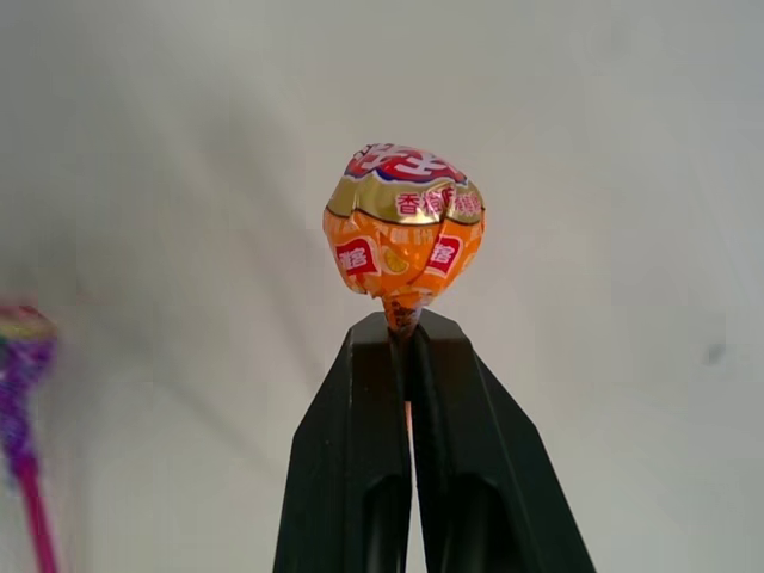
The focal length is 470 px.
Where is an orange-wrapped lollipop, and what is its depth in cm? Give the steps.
Position in the image: (404, 235)
Endpoints: (345, 283), (451, 166)
Apparent size = √((451 − 345)² + (283 − 166)²) = 158 px
Real size ≈ 2.9 cm
Distance = focal length × real size ÷ apparent size = 470 × 2.9 ÷ 158 = 8.6 cm
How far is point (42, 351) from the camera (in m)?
0.138
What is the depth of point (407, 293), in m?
0.083
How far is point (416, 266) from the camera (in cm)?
8.0
